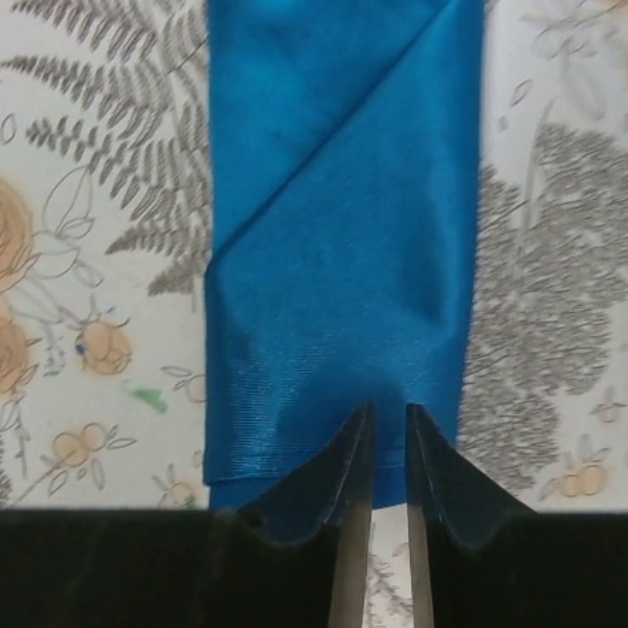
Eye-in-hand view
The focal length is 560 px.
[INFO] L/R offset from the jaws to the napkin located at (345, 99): 14 millimeters left
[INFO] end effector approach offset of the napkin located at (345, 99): 88 millimeters
